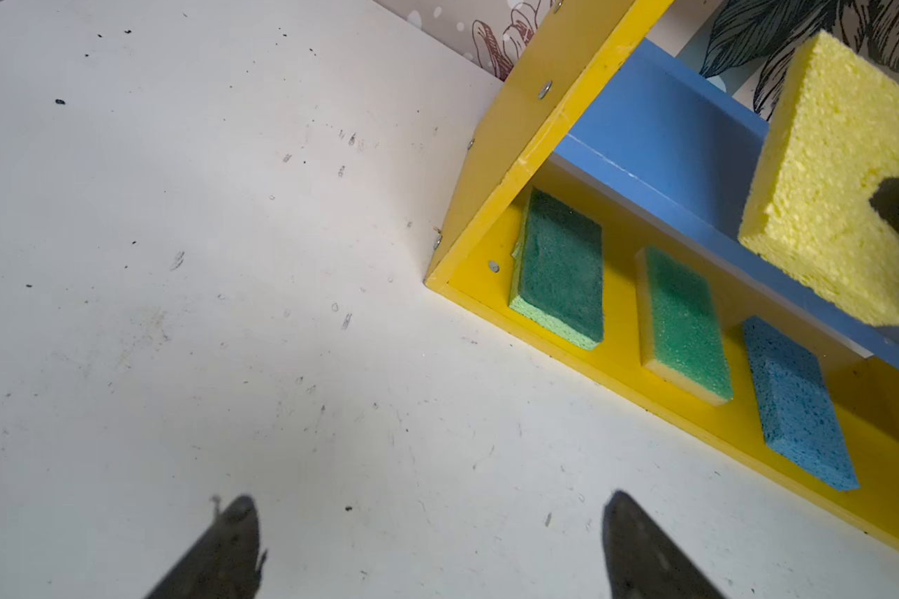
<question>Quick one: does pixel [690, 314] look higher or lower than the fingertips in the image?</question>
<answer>higher</answer>
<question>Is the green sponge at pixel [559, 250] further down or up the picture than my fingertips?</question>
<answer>up</answer>
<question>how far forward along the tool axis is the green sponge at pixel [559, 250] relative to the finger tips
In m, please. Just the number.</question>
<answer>0.259</answer>
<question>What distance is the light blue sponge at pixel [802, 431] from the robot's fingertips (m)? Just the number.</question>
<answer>0.416</answer>
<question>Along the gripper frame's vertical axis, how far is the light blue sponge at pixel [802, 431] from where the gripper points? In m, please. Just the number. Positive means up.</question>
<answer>-0.204</answer>
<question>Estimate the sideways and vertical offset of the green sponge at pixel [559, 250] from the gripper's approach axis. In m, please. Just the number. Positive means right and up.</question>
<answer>+0.101, -0.078</answer>
